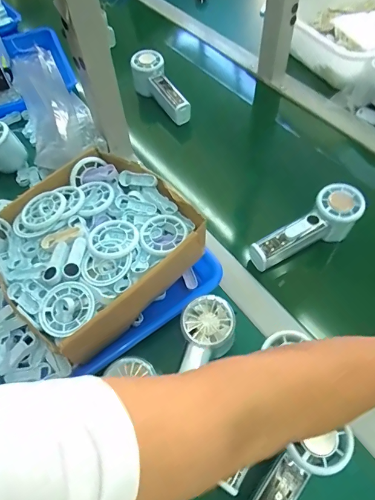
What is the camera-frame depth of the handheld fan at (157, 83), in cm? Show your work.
Edges: (137, 51), (179, 126)
Real size parallel to the image plane ≈ 15.3 cm
Apparent size = √((179 - 137)² + (126 - 51)²) = 86 px
Focal length ≈ 360 px
Depth = focal length × real size / apparent size = 360 × 15.3 / 86 = 64.0 cm
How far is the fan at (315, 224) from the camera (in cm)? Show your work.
Edges: (259, 271), (360, 192)
Real size parallel to the image plane ≈ 16.5 cm
Apparent size = √((360 - 259)² + (271 - 192)²) = 128 px
Depth = focal length × real size / apparent size = 360 × 16.5 / 128 = 46.4 cm
